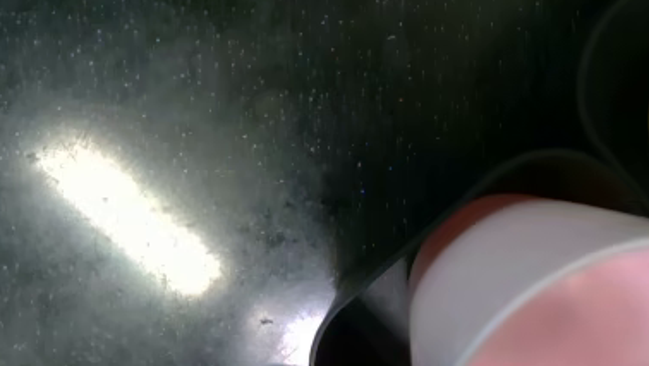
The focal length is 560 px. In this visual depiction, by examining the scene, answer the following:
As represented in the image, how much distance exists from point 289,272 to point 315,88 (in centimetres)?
5.5

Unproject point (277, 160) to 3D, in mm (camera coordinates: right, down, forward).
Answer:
(-13, -6, 166)

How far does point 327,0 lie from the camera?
16.1 cm

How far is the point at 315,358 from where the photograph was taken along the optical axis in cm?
17.3

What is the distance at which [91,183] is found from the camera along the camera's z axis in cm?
16.6

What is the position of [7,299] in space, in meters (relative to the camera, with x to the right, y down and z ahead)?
(-0.092, 0.035, 0.170)

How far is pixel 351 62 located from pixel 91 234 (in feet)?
0.295

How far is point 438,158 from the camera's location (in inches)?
6.57

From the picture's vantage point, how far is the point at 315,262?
0.170m

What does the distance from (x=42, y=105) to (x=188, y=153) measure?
4.1 cm

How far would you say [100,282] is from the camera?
17.0 centimetres

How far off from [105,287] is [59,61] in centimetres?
6.5

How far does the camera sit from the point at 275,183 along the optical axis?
167 millimetres

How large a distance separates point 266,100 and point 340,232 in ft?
0.145

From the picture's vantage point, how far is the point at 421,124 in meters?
0.165

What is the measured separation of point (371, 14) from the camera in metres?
0.161

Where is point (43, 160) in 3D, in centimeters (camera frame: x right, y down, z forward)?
(-7.8, -0.6, 16.5)

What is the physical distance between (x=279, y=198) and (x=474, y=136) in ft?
0.201
